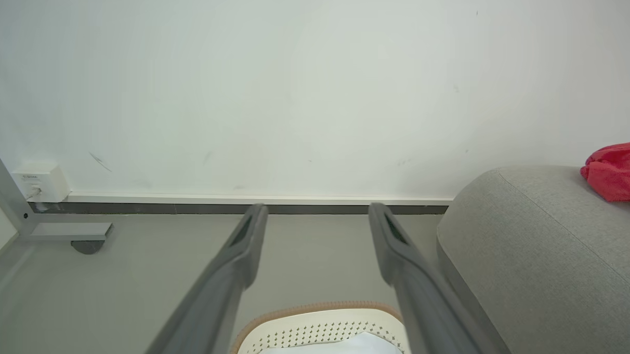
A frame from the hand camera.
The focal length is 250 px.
The estimated depth of the spot at pixel [174, 137] from the camera is 24.9 inches.
Looking through the camera, the spot at pixel [297, 17] is about 21.1 inches away.
The distance from the camera to the spot at pixel [583, 157] exceeds that to the spot at pixel [163, 118] by 11.0 inches.
The direct distance between the spot at pixel [100, 162] and the spot at pixel [297, 17] works out to 23.7 inches.
From where the picture was taken, the spot at pixel [100, 162] is about 25.0 inches away.
The depth of the spot at pixel [328, 143] is 27.8 inches.
The vector from the spot at pixel [328, 143] to the spot at pixel [163, 118] has a length of 16.4 inches.
In camera coordinates, the spot at pixel [43, 143] has a depth of 23.0 inches.
